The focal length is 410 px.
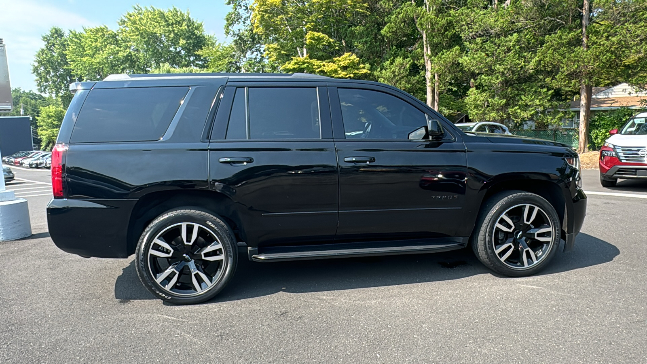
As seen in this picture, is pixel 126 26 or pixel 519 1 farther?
pixel 126 26

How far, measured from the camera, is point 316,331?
3.00 meters

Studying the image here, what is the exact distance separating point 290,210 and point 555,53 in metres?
19.6

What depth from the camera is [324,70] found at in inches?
1081

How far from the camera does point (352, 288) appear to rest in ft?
12.5

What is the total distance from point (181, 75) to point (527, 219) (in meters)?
3.52

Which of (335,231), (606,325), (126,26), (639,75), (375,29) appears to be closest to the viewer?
(606,325)

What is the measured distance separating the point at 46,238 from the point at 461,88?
26417 millimetres

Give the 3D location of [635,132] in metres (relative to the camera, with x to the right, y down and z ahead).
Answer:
(7.03, -1.11, 9.30)

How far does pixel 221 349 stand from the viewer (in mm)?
2777

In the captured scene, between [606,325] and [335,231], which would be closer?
[606,325]

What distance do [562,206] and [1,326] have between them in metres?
5.04

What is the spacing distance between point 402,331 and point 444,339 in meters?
0.29

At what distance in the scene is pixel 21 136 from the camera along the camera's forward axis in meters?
60.5

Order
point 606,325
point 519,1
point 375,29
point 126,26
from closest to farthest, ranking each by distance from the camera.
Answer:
point 606,325 < point 519,1 < point 375,29 < point 126,26

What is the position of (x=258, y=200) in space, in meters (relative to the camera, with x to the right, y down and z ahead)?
(-0.56, 0.16, 3.55)

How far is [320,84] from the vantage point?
3.86 m

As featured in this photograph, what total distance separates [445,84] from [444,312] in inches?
903

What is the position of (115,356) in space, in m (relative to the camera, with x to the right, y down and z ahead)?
(-1.37, 1.14, 2.72)

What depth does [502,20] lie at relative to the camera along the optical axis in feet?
65.8

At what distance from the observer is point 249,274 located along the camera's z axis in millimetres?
4250

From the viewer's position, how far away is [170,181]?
135 inches

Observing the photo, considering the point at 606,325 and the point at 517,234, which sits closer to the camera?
the point at 606,325
